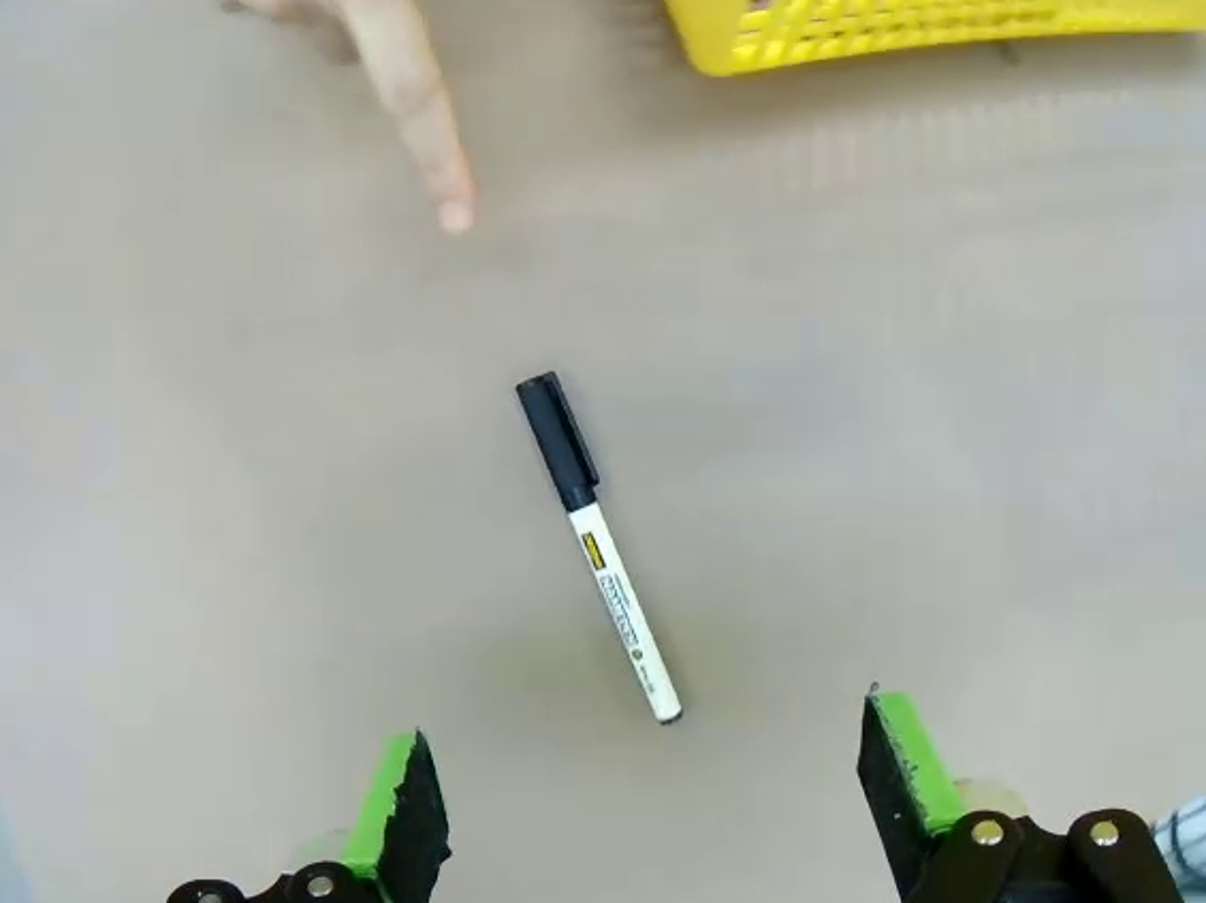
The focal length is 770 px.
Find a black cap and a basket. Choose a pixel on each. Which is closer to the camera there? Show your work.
Black cap: at (564, 453), depth ≈ 28.2 cm
Basket: at (739, 22), depth ≈ 19.8 cm
Compare the depths: 19.8 < 28.2
Answer: basket
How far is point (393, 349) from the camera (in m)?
0.29
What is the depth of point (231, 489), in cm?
30.0
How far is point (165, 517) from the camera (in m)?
0.30
